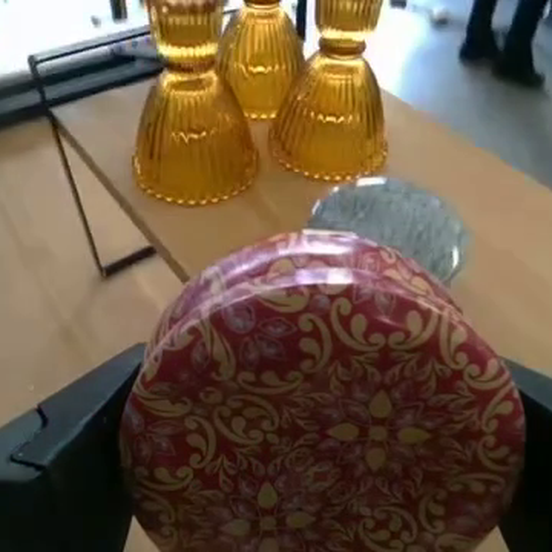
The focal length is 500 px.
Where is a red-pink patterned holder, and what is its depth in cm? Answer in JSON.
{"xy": [324, 390], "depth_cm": 7.0}
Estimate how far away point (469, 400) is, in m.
0.070
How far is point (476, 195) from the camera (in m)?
0.268
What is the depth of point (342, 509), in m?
0.076
